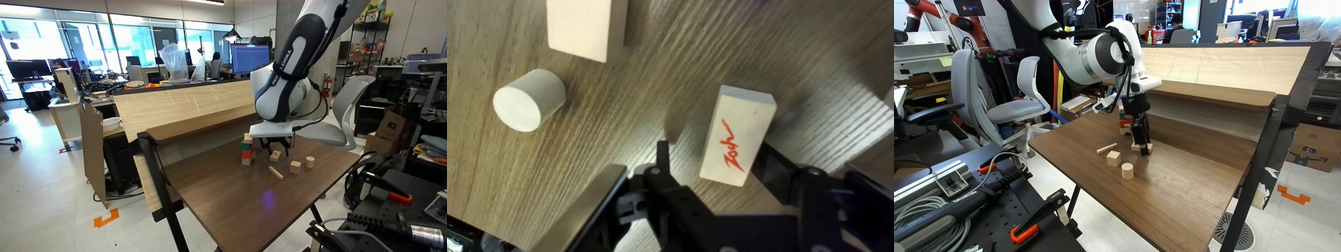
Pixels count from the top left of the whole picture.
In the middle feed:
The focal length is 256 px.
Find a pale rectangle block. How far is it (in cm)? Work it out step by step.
Location: (737, 140)
Opposite edges: (724, 183), (750, 90)
Size in pixels = √((750 - 724)² + (183 - 90)²) = 97 px
Physical size ≈ 5.6 cm
Distance from the camera = focal length · physical size / size in pixels = 256 · 5.6 / 97 = 14.8 cm
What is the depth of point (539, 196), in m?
0.234
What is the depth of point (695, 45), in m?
0.139
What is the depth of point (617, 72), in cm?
15.6
